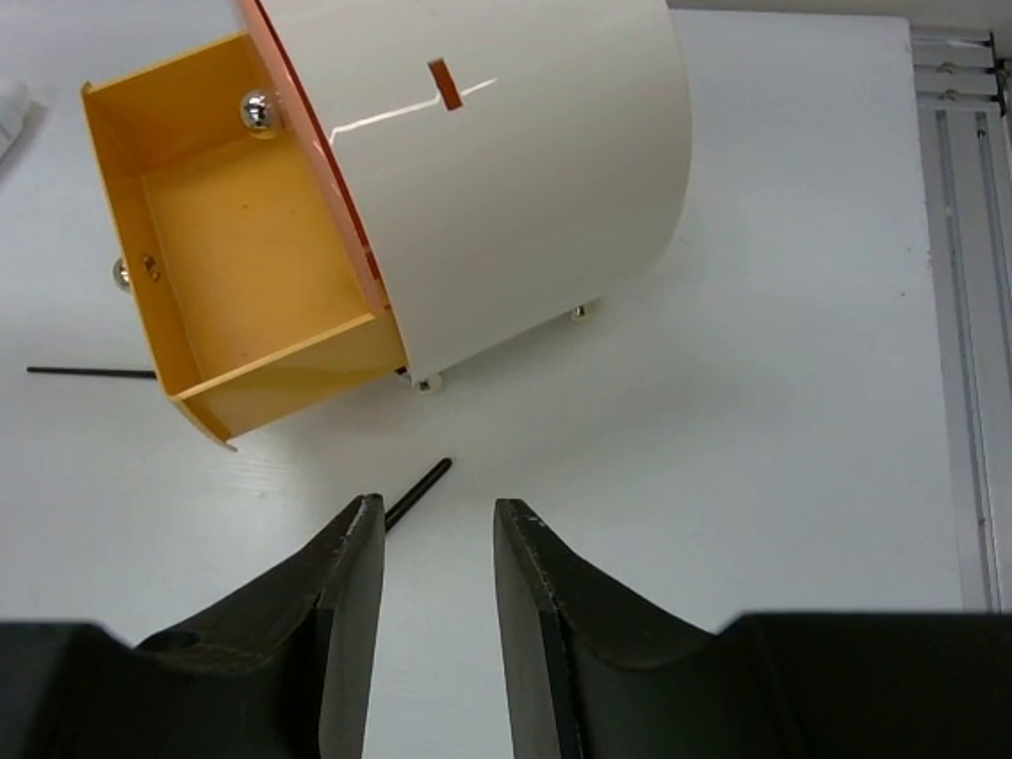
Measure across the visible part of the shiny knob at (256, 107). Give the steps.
Real span ≈ 2.2 cm
Endpoints: (251, 91), (267, 138)
Apparent span = sqrt((267 - 251)^2 + (138 - 91)^2) = 50 px
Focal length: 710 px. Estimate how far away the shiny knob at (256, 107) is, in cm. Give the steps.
Distance = focal length * real span / apparent span = 710 * 2.2 / 50 = 31.2 cm
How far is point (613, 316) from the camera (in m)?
0.51
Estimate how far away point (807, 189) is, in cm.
53.5
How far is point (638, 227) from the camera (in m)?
0.35
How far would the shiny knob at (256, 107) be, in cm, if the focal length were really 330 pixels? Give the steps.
Distance = focal length * real span / apparent span = 330 * 2.2 / 50 = 14.5 cm
